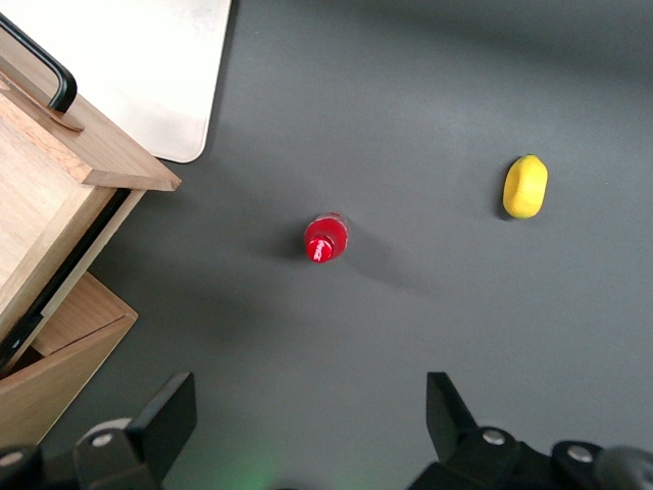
As for the point at (329, 229) and the point at (579, 74), the farther away is the point at (579, 74).
As for the point at (192, 449) and the point at (611, 134), the farther away is the point at (192, 449).
The real-world distance between the point at (404, 275) and the point at (228, 293) is approximately 10.9 inches.
A straight line from the point at (579, 74) to the point at (409, 379) would be 19.8 inches long.
The point at (404, 275) lies at roughly 23.3 inches from the camera.
Along the camera's viewing axis, the point at (409, 379) is 24.4 inches out.
